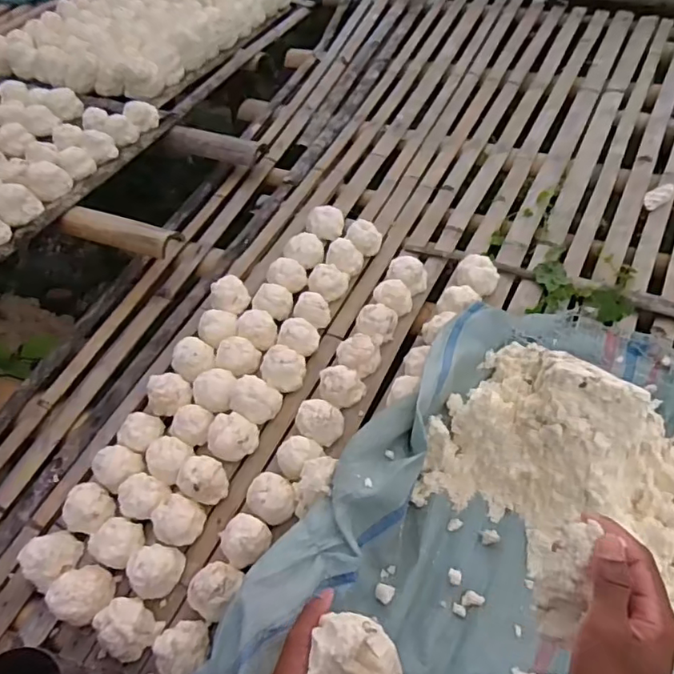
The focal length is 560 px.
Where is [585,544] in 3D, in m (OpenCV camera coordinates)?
(0.171, 0.143, 0.384)

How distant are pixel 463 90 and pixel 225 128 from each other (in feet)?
4.40

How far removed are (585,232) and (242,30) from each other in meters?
1.16

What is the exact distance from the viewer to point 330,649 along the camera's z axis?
514 millimetres

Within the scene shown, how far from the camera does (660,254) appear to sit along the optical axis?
1083 mm

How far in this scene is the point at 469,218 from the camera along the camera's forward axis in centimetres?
118.7

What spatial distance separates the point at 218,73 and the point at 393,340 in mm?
958

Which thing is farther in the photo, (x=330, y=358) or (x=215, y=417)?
(x=330, y=358)

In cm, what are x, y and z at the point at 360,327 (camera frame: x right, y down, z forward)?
(4.1, -1.6, 97.9)

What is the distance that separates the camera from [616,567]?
36.0 centimetres

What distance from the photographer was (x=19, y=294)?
191.2cm

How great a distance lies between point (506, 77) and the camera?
147.4 cm

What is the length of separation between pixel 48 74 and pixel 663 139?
1522mm

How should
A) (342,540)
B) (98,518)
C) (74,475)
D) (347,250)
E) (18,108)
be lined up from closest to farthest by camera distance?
(342,540) → (98,518) → (74,475) → (347,250) → (18,108)

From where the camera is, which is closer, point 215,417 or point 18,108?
point 215,417

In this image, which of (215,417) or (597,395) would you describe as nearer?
(597,395)

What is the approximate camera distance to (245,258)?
3.858ft

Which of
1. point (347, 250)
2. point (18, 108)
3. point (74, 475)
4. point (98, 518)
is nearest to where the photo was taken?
point (98, 518)

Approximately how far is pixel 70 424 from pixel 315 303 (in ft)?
1.54

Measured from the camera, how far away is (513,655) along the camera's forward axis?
0.68 meters

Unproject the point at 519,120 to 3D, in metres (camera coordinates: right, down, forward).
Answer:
(0.448, -0.533, 1.373)

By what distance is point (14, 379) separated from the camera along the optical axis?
1089 mm

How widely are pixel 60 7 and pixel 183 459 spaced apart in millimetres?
1470
